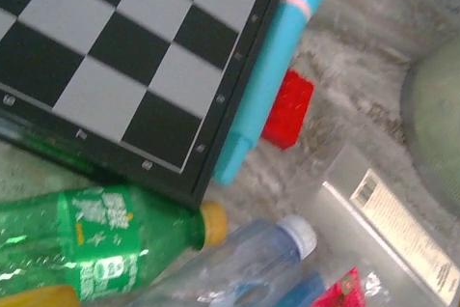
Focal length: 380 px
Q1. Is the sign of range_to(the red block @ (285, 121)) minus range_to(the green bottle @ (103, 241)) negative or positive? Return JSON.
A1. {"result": "positive"}

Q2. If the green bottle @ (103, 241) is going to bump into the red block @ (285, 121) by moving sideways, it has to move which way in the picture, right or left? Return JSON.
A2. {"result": "right"}

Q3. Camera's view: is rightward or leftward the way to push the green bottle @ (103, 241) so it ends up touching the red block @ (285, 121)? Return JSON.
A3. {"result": "rightward"}

